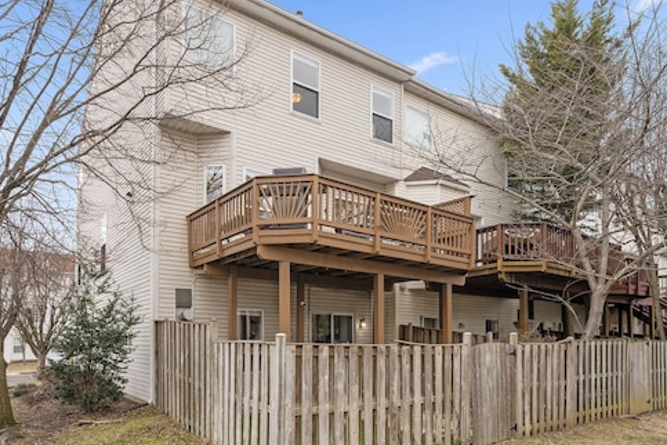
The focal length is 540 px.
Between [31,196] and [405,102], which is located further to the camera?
[405,102]

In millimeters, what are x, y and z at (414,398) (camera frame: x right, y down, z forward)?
(1113, 2410, 7365)

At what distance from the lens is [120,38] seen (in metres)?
9.18

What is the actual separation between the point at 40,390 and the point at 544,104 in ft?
47.2

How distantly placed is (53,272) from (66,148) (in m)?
9.14

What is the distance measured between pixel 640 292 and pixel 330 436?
16148 millimetres

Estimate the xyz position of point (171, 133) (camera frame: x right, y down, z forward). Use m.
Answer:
(-3.73, -2.05, 12.47)

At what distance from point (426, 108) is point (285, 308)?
35.1 ft

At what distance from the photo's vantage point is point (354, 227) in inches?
398

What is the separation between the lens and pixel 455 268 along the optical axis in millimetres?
12503

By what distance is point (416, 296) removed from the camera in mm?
16611

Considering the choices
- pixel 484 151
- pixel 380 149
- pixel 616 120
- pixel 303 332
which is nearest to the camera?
pixel 616 120

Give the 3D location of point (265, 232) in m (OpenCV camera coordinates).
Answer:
(-1.19, 0.18, 9.47)

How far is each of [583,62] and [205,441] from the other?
9886mm

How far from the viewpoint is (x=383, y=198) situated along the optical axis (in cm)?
1083

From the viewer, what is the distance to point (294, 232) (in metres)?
9.45

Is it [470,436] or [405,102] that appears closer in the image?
[470,436]

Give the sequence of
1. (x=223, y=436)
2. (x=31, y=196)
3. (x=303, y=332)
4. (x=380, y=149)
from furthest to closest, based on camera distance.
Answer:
1. (x=380, y=149)
2. (x=303, y=332)
3. (x=31, y=196)
4. (x=223, y=436)

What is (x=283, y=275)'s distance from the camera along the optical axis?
31.5 ft

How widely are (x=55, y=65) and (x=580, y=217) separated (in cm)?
1276

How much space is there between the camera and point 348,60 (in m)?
15.4

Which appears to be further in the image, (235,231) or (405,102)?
(405,102)

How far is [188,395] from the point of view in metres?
8.89
